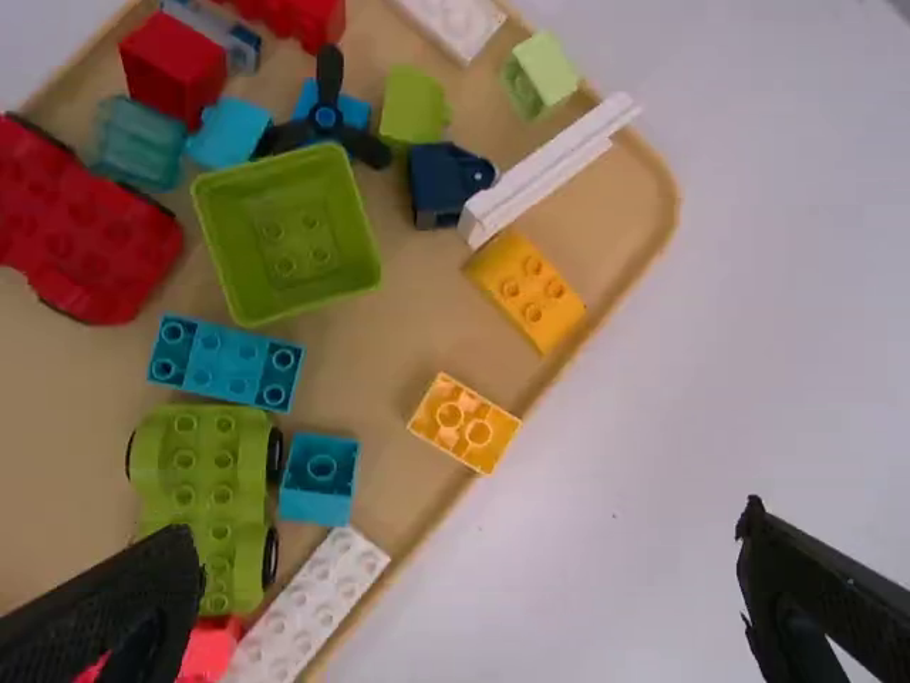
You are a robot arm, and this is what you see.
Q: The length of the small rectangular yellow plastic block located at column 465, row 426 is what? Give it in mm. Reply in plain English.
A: The true length of the small rectangular yellow plastic block located at column 465, row 426, not its pixel size, is 47 millimetres.
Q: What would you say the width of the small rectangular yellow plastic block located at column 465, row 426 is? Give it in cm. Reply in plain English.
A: In reality, the small rectangular yellow plastic block located at column 465, row 426 is 3.1 centimetres wide.
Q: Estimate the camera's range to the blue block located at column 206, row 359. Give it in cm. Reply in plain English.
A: In camera coordinates, the blue block located at column 206, row 359 has a depth of 24.5 centimetres.
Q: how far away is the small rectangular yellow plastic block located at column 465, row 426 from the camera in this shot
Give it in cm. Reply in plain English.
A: The small rectangular yellow plastic block located at column 465, row 426 lies at roughly 26.8 centimetres from the camera.
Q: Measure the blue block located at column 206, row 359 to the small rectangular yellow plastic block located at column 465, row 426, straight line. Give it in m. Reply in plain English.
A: The small rectangular yellow plastic block located at column 465, row 426 lies at a distance from the blue block located at column 206, row 359 of about 0.121 metres.
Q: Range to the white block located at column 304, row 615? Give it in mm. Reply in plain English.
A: Looking through the camera, the white block located at column 304, row 615 is about 265 millimetres away.
